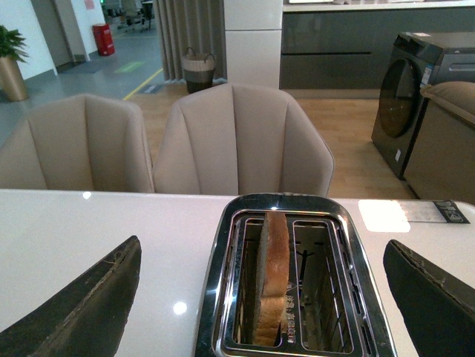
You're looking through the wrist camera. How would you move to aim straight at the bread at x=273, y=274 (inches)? 0.8 inches right, 4.1 inches down.
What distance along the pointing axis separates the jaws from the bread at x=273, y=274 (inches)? 3.3 inches.
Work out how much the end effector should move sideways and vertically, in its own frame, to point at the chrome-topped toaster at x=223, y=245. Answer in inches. 0.9 inches left, 5.5 inches down.
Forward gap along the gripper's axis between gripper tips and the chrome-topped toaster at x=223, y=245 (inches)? 6.2 inches.
